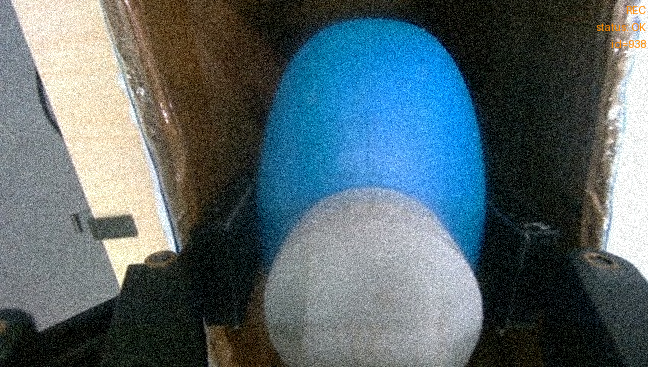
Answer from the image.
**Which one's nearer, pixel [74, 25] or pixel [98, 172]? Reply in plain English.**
Pixel [74, 25], it seems.

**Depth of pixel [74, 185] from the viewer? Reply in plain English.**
Close to 40.9 inches.

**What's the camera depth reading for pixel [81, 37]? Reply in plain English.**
Pixel [81, 37] sits about 9.8 inches away.

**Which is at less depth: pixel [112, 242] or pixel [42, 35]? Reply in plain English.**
The nearer one is pixel [42, 35].

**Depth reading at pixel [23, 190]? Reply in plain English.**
41.8 inches.

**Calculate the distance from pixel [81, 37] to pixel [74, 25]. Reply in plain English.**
It comes to 0.4 inches.

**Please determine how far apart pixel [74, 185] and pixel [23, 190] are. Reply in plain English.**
Roughly 7.2 inches.

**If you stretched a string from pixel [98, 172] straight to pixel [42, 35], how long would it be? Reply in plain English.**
4.3 inches

